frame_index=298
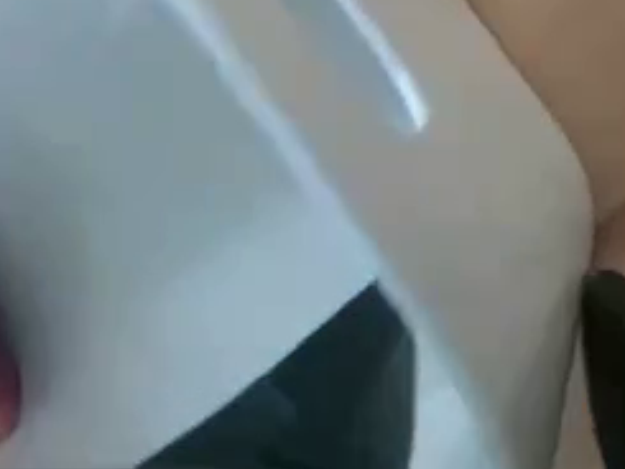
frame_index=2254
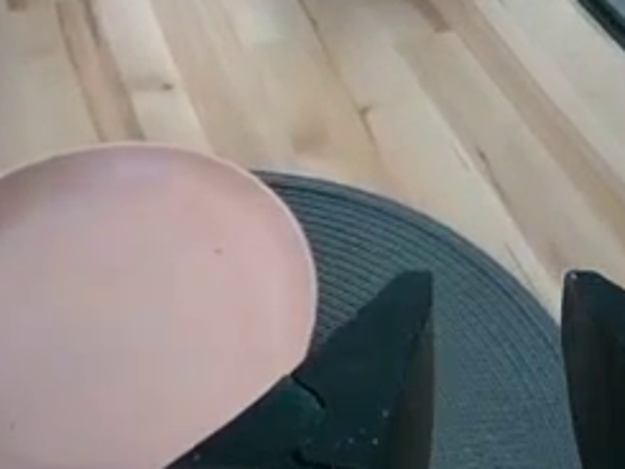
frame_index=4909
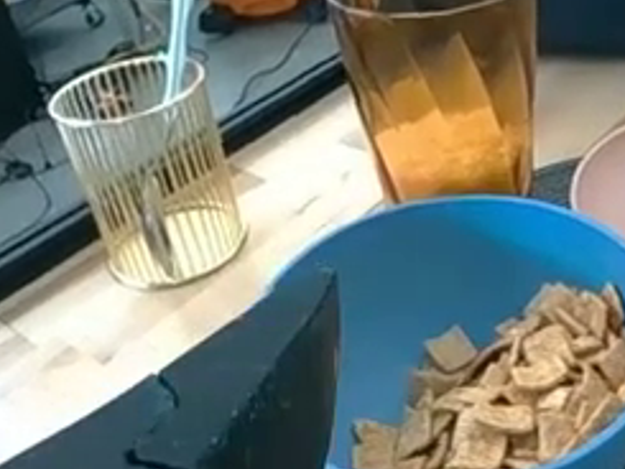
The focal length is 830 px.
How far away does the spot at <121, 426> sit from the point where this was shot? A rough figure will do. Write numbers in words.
Seven centimetres

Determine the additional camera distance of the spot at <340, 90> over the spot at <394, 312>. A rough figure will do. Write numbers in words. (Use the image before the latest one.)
Forty-one centimetres

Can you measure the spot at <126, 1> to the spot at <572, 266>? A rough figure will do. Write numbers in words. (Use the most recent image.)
Three hundred fifty-nine centimetres

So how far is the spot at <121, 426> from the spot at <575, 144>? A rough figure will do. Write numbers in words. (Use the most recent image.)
Forty-eight centimetres

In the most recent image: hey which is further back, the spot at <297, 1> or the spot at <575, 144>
The spot at <297, 1>

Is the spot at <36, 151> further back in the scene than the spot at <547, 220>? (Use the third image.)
Yes

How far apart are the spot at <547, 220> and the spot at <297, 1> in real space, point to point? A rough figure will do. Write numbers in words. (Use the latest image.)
Three hundred centimetres

